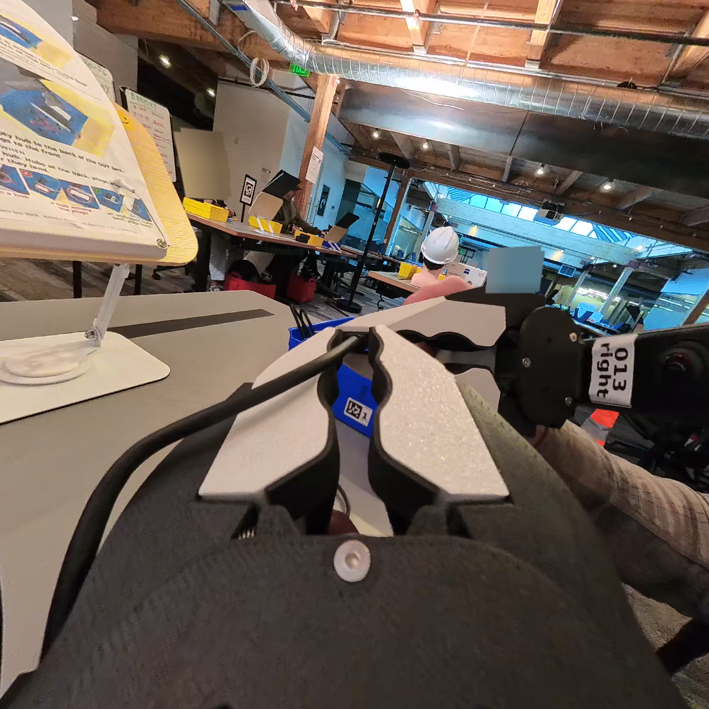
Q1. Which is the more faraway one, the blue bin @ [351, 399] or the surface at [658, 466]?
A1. The surface at [658, 466]

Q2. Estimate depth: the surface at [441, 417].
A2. 81 mm

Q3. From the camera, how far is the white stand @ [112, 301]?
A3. 396 mm

